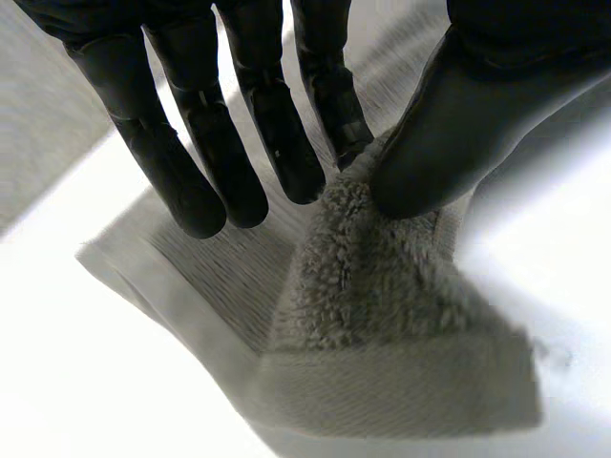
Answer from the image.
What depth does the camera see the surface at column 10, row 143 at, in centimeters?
It's 58.6 cm away.
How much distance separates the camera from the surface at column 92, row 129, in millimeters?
The surface at column 92, row 129 sits about 661 mm away.
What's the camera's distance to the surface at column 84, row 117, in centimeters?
The depth is 64.9 cm.
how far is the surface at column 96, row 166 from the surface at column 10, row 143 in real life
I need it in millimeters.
Around 156 mm.
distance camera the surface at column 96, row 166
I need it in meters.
The depth is 0.563 m.
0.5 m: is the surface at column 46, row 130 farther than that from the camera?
yep
